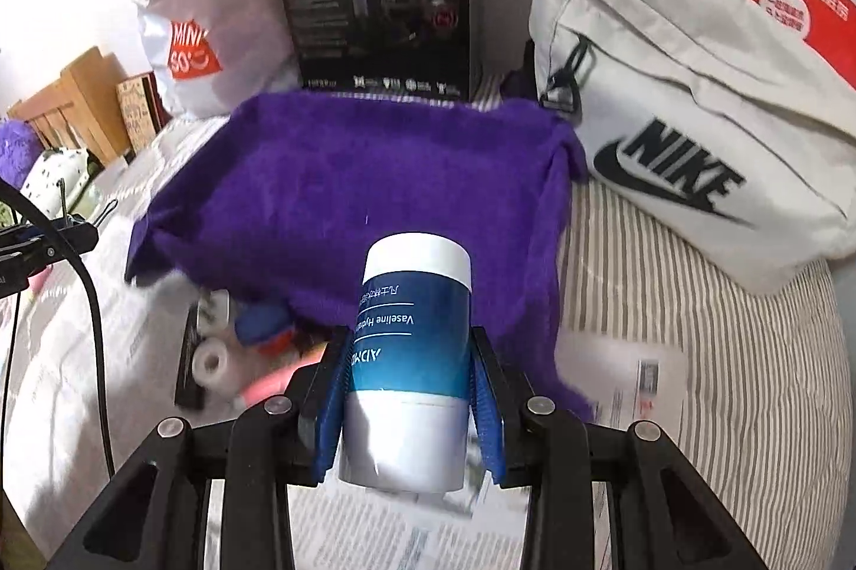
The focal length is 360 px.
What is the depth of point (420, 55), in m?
0.344
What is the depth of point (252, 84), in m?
0.387
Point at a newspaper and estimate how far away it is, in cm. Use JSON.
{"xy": [432, 551], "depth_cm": 13.8}
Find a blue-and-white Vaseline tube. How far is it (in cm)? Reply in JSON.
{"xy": [411, 356], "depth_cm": 9.0}
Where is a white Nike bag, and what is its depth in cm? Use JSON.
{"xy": [685, 127], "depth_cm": 18.4}
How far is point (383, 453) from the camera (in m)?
0.081
